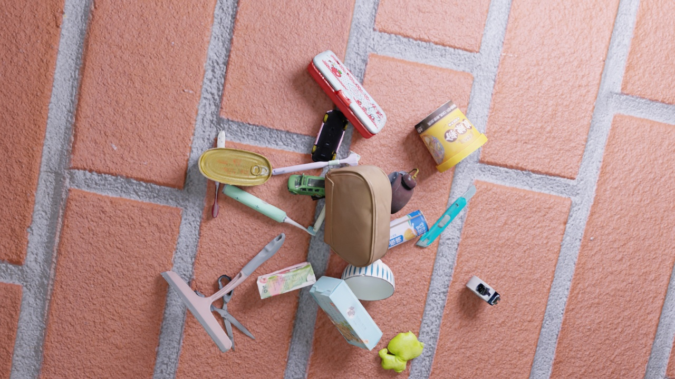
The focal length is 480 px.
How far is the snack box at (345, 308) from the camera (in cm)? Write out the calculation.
Edge pixels: (319, 278), (372, 349)
Physical size ≈ 18.8 cm
Size in the image = √((372 − 319)² + (349 − 278)²) = 89 px
Depth = focal length × physical size / size in the image = 480 × 18.8 / 89 = 101.4 cm
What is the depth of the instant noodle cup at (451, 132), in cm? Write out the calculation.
Edge pixels: (436, 167), (484, 133)
Physical size ≈ 12.3 cm
Size in the image = √((484 − 436)² + (167 − 133)²) = 59 px
Depth = focal length × physical size / size in the image = 480 × 12.3 / 59 = 100.1 cm
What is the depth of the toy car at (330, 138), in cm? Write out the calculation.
Edge pixels: (338, 110), (319, 161)
Physical size ≈ 11.6 cm
Size in the image = √((338 − 319)² + (161 − 110)²) = 54 px
Depth = focal length × physical size / size in the image = 480 × 11.6 / 54 = 103.1 cm
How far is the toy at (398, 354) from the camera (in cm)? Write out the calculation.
Edge pixels: (383, 368), (416, 336)
Physical size ≈ 10.4 cm
Size in the image = √((416 − 383)² + (368 − 336)²) = 46 px
Depth = focal length × physical size / size in the image = 480 × 10.4 / 46 = 108.5 cm
